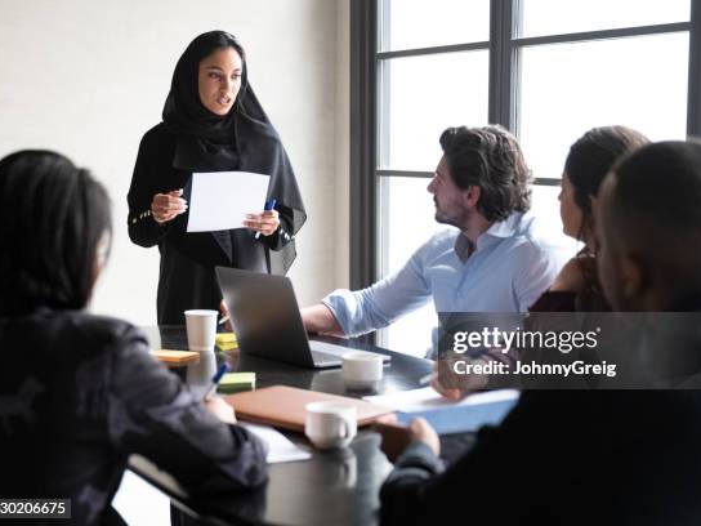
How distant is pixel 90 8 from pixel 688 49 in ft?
8.84

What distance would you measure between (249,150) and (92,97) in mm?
1768

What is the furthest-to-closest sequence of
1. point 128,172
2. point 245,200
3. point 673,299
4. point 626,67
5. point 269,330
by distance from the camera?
point 128,172 > point 626,67 > point 245,200 > point 269,330 > point 673,299

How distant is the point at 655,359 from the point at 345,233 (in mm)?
7072

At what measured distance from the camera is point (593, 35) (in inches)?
282

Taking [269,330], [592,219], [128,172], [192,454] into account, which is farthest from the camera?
[128,172]

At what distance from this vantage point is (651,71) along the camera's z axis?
6835 mm

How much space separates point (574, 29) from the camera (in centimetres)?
740

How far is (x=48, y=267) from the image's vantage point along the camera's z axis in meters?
2.69

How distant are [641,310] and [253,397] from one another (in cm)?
161

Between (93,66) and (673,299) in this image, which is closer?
(673,299)

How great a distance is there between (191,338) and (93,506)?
2066mm

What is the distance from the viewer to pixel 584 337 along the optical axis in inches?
144

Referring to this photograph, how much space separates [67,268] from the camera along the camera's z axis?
2.72m

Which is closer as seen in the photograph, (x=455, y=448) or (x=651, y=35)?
(x=455, y=448)

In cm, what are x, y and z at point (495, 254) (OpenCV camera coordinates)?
(39, -2, 514)

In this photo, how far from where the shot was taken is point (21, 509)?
270 cm

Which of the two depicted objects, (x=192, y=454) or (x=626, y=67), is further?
(x=626, y=67)

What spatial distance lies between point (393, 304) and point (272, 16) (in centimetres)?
367

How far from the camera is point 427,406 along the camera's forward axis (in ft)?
12.1

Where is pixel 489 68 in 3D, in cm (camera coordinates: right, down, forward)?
(58, -81, 811)

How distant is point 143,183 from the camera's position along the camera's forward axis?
6317mm

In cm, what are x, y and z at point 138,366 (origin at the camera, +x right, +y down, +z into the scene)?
(-29, 14, 269)
